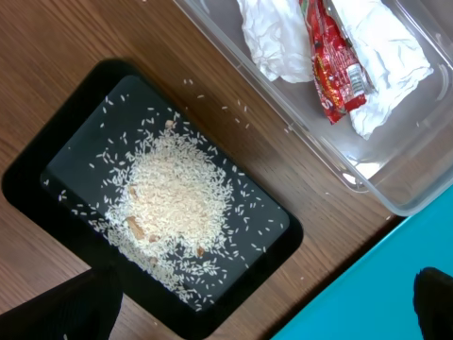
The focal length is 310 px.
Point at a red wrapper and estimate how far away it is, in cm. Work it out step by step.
Position in the image: (334, 65)
Endpoints: (313, 63), (353, 50)
Apparent size = sqrt((353 - 313)^2 + (63 - 50)^2) = 42 px
Real size: about 4.3 cm
Depth = focal length * real size / apparent size = 310 * 4.3 / 42 = 31.7 cm
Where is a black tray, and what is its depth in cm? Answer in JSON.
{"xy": [32, 175], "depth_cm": 33.1}
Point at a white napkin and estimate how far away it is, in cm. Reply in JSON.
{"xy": [381, 57], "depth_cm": 31.6}
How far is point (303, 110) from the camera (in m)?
0.345
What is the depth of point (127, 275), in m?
0.356
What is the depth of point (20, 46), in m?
0.322
